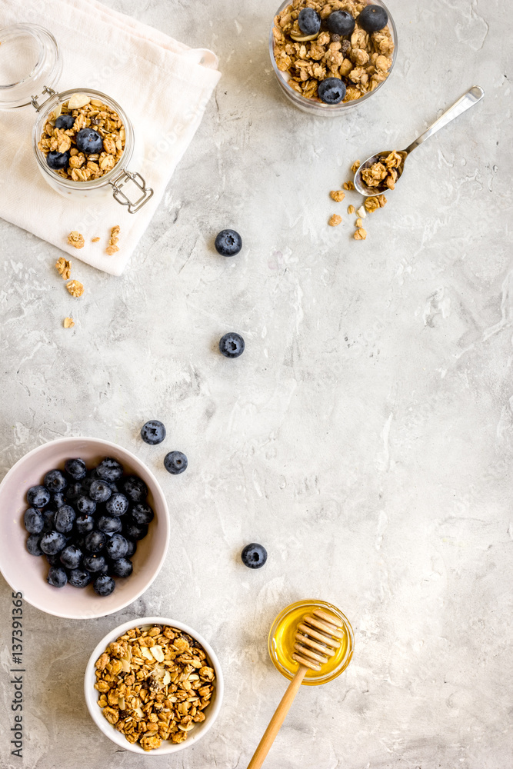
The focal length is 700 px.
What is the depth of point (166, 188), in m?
0.487
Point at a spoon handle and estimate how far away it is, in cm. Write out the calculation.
Pixel: (450, 114)
Edges: (405, 151), (481, 88)
Apparent size = √((481 - 405)² + (151 - 88)²) = 99 px
Physical size ≈ 6.9 cm
Distance from the camera = focal length × physical size / apparent size = 700 × 6.9 / 99 = 48.8 cm
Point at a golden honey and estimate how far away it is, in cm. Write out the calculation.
Pixel: (288, 640)
Edges: (272, 625), (349, 661)
Apparent size = √((349 - 272)² + (661 - 625)²) = 85 px
Physical size ≈ 5.8 cm
Distance from the camera = focal length × physical size / apparent size = 700 × 5.8 / 85 = 47.8 cm
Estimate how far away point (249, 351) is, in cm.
49.3
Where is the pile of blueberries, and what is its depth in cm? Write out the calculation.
Pixel: (88, 523)
Edges: (63, 586), (111, 457)
Apparent size = √((111 - 63)² + (586 - 457)²) = 138 px
Physical size ≈ 8.8 cm
Distance from the camera = focal length × physical size / apparent size = 700 × 8.8 / 138 = 44.6 cm
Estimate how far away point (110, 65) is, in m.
0.478
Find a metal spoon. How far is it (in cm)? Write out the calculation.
Pixel: (422, 138)
Edges: (358, 190), (481, 88)
Apparent size = √((481 - 358)² + (190 - 88)²) = 160 px
Physical size ≈ 11.1 cm
Distance from the camera = focal length × physical size / apparent size = 700 × 11.1 / 160 = 48.6 cm
